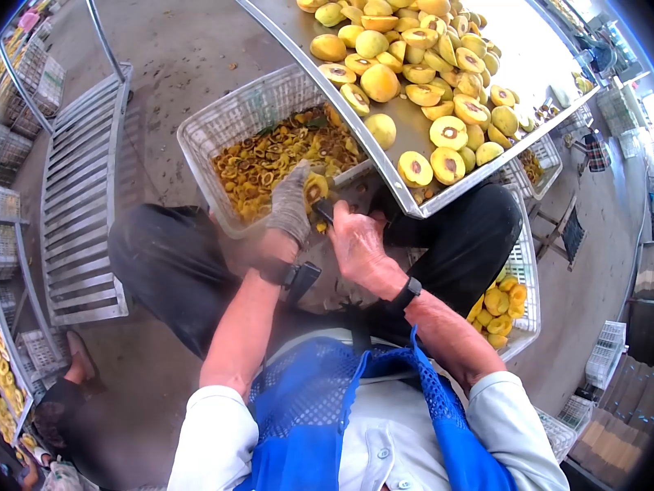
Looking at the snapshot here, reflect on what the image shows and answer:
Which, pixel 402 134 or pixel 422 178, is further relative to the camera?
pixel 402 134

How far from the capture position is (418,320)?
33.6cm

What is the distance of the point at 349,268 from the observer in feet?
1.247

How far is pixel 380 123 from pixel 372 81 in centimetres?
8.8

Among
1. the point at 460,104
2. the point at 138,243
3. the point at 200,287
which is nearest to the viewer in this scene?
the point at 138,243

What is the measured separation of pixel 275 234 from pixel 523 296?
2.678 feet

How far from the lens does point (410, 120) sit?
1.468 feet

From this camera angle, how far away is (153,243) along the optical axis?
288 mm

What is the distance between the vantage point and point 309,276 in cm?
37.9

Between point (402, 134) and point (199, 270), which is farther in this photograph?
point (402, 134)

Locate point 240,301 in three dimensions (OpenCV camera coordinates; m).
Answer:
(-0.122, 0.079, 0.335)

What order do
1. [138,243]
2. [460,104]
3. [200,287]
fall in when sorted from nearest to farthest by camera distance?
[138,243] → [200,287] → [460,104]

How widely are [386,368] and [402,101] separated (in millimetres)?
495

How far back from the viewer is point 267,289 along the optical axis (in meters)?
0.349

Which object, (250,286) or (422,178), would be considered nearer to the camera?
(250,286)

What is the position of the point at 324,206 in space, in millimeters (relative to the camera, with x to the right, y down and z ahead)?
(-3, -65, 416)

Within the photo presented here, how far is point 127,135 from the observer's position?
0.745m

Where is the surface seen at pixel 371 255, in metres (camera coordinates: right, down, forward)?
(0.066, 0.014, 0.371)

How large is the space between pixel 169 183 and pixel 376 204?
0.726 metres

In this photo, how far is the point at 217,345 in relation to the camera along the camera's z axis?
299 mm

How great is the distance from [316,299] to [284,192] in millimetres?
456

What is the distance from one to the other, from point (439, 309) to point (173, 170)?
923mm

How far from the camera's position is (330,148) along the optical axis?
74.5 centimetres
